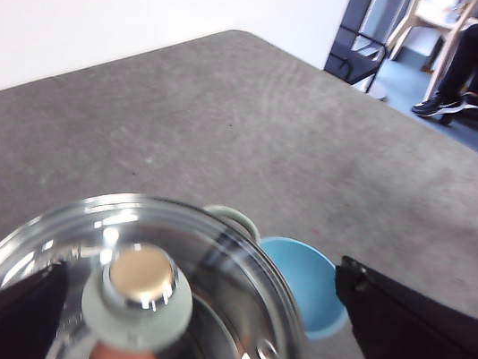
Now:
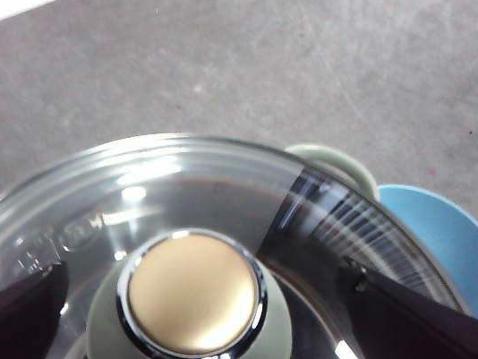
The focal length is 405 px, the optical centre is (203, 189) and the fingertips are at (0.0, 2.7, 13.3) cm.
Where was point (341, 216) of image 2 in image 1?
[232, 250]
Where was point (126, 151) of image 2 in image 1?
[100, 204]
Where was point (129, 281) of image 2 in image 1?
[109, 268]
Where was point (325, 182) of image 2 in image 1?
[226, 230]
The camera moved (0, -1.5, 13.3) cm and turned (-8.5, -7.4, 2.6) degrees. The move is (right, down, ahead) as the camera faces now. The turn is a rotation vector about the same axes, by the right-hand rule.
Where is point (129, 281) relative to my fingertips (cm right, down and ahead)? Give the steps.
Same point in image 1: (109, 268)
Lens distortion: small
Corrected for the turn = (109, 268) rotated by (8.5, 7.4, -2.6) degrees = (166, 209)
Parallax in y = 209 - 281 = -72 px
Pixels from centre = 209 - 189 = 20 px
Depth = (focal length * move down - pixels from centre * move ahead) / parallax = (405 * (-1.5) - 20 * 13.3) / (-72) = (-607.5 - 266) / (-72) = -873.5 / (-72) = 12.1 cm
Right of the camera = (x - centre x) * depth / focal length = (129 - 203) * 12.1 / 405 = -2.2 cm
Down from the camera = (y - centre y) * depth / focal length = (281 - 189) * 12.1 / 405 = 2.7 cm
Offset = (right, down, depth) - fingertips = (-2.2, 2.7, 12.1) - (0.0, 2.7, 13.3) = (-2.2, 0.0, -1.2) cm
Between the fingers? maybe
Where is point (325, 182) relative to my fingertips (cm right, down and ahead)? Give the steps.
Same point in image 1: (226, 230)
Lens distortion: small
Corrected for the turn = (226, 230) rotated by (8.5, 7.4, -2.6) degrees = (280, 168)
Parallax in x = 280 - 325 = -45 px
Pixels from centre = 280 - 203 = 77 px
Depth = (focal length * move right - pixels from centre * move ahead) / parallax = (405 * 0 - 77 * 13.3) / (-45) = (0 - 1024.1) / (-45) = -1024.1 / (-45) = 22.8 cm
Right of the camera = (x - centre x) * depth / focal length = (325 - 203) * 22.8 / 405 = 6.9 cm
Down from the camera = (y - centre y) * depth / focal length = (182 - 189) * 22.8 / 405 = -0.4 cm
Offset = (right, down, depth) - fingertips = (6.9, -0.4, 22.8) - (0.0, 2.7, 13.3) = (6.9, -3.1, 9.5) cm
Between the fingers? no
